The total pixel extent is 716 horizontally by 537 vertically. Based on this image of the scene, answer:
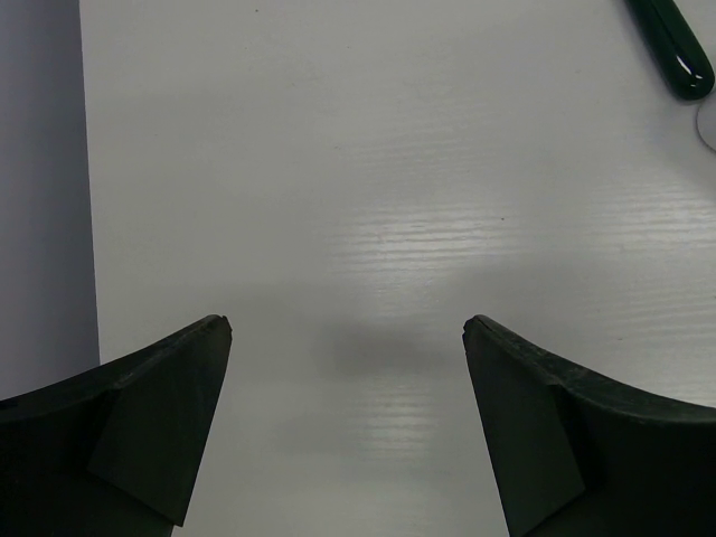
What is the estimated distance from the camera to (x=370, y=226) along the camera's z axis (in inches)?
8.70

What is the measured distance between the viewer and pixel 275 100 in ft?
0.764

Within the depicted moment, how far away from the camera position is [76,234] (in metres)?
0.280

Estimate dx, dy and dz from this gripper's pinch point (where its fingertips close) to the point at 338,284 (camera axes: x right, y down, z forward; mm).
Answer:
(-6, -11, 76)

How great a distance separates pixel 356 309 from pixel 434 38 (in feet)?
0.457

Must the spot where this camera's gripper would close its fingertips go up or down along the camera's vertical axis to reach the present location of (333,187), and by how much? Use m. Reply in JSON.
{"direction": "up", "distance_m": 0.061}

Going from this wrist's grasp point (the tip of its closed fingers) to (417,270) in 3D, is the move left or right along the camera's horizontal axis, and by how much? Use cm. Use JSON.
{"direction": "right", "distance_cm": 3.4}

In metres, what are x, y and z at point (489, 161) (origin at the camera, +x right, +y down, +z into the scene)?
(0.061, -0.054, 0.207)

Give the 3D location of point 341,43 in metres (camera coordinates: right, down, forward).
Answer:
(-0.010, -0.120, 0.224)

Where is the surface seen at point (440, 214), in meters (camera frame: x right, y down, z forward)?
(0.038, -0.029, 0.213)

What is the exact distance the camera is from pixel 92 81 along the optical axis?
0.260m

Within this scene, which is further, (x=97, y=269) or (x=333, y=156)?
(x=97, y=269)

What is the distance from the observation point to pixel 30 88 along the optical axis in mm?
260

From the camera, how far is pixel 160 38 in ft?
0.818

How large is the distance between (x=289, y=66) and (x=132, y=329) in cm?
17.3

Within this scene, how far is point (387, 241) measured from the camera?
8.62 inches

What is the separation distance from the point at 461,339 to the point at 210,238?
145 millimetres

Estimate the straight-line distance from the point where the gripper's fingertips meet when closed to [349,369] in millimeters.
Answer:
81

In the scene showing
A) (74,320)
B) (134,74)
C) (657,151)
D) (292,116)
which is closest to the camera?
(657,151)

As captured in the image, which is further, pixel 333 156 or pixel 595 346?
pixel 333 156

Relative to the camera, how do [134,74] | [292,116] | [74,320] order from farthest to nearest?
[74,320]
[134,74]
[292,116]

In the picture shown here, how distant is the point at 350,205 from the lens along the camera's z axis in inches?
8.80

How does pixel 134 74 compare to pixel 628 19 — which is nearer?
pixel 628 19

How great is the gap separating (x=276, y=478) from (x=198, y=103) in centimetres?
21.1

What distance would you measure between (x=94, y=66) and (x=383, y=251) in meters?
0.209

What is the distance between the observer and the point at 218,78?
24.1 cm

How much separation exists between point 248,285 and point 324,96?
0.107 meters
